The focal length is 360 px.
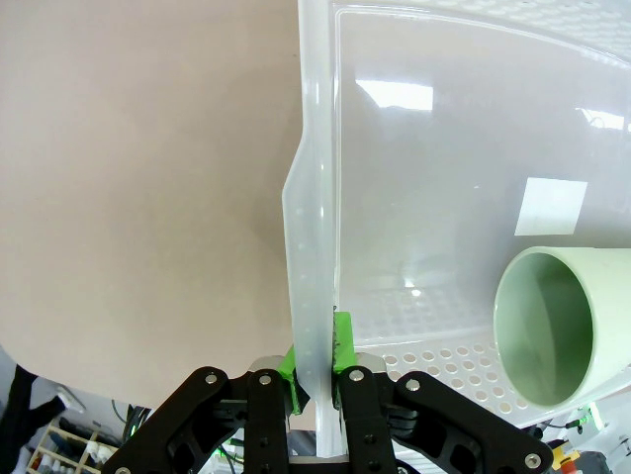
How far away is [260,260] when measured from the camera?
0.224 meters

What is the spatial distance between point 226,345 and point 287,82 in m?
0.196

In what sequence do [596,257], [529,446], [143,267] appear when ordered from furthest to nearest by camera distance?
1. [143,267]
2. [596,257]
3. [529,446]

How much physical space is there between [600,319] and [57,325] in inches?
16.12

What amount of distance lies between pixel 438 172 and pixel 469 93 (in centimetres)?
4.6

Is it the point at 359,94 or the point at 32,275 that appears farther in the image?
the point at 32,275

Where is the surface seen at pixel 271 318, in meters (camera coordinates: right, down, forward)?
(-0.031, 0.057, 0.247)

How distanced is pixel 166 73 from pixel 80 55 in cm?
6.4

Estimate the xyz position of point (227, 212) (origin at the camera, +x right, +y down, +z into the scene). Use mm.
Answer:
(-52, -15, 208)

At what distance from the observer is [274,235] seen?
0.214 meters

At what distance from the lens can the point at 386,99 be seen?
0.537 feet

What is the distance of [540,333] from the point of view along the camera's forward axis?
7.34 inches

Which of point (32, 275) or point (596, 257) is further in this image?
point (32, 275)

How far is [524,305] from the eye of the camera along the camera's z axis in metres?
0.194

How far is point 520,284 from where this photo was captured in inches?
7.75

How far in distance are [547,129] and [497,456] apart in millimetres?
175

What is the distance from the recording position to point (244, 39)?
0.526 ft

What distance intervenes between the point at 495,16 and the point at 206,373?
19.9 cm

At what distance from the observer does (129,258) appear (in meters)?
0.229

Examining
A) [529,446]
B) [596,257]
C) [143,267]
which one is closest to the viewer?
[529,446]

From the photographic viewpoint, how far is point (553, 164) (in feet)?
0.583

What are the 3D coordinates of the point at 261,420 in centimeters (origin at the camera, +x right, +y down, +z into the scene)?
(-1.4, 4.9, 8.6)

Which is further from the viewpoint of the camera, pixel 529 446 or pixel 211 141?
pixel 211 141
